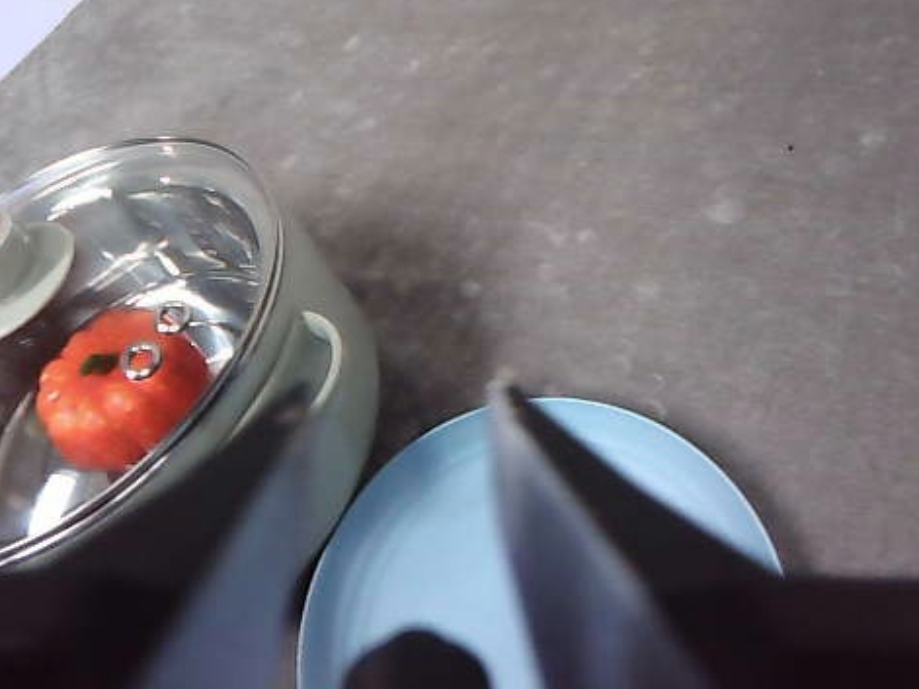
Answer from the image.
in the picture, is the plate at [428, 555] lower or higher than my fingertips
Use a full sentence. The plate at [428, 555] is lower in the picture.
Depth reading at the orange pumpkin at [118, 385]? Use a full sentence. The range from the camera to the orange pumpkin at [118, 385] is 41.2 cm.
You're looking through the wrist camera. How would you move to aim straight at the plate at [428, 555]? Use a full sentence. Centering the claw on the plate at [428, 555] means moving it 1.2 cm to the right and 21.7 cm down.
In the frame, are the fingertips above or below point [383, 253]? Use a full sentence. In the frame, the fingertips are below point [383, 253].
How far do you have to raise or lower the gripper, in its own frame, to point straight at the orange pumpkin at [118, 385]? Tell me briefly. Move the gripper 14.3 cm down.
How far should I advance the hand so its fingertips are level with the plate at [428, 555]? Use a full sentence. Projected onto the approach axis, the distance from the fingertips to the plate at [428, 555] comes to 21.4 cm.
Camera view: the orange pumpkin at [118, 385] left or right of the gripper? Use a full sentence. The orange pumpkin at [118, 385] is positioned to the gripper's left.
